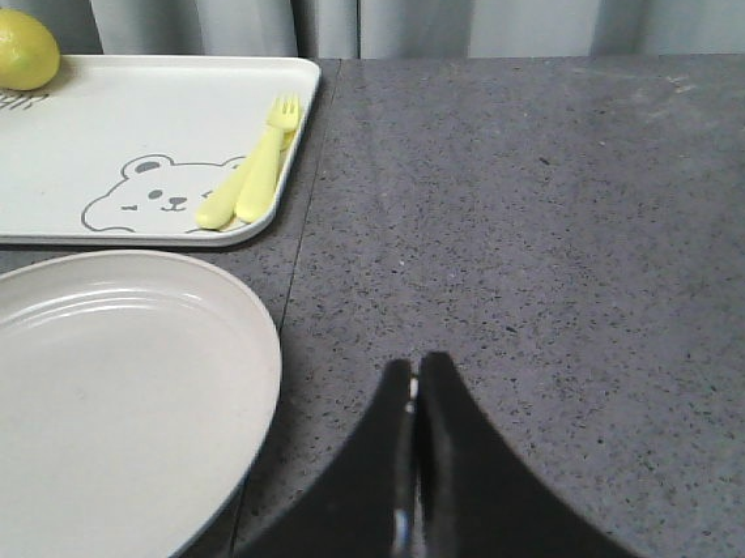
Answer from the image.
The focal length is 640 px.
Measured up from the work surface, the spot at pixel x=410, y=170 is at 0mm.
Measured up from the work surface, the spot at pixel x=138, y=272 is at 18mm.
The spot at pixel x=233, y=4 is 50mm above the work surface.
